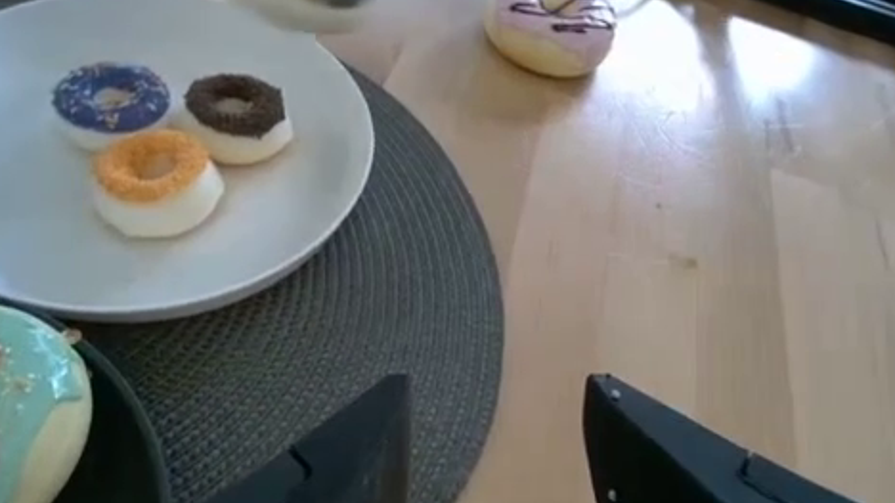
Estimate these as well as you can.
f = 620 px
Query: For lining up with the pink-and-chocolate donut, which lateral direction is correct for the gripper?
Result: right
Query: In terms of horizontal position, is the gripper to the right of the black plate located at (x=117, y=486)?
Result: yes
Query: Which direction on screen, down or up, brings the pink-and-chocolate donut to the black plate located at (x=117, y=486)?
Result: down
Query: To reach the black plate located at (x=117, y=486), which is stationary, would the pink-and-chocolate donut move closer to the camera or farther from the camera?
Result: closer
